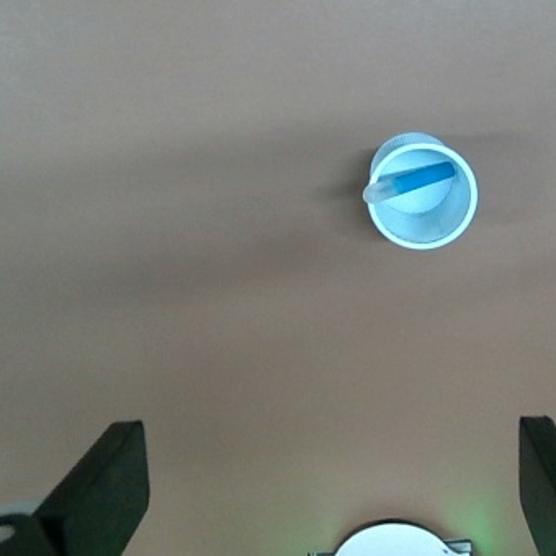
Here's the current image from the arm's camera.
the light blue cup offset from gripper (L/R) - Right: 5.9 cm.
